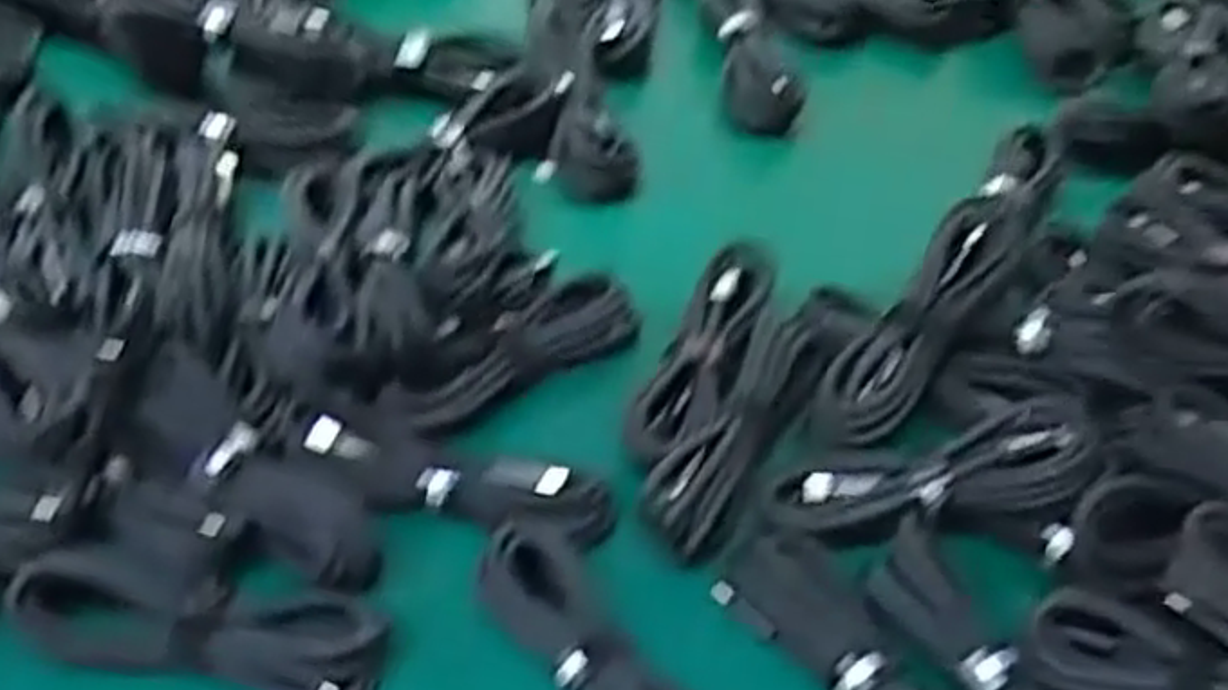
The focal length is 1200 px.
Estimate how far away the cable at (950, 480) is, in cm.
40.8
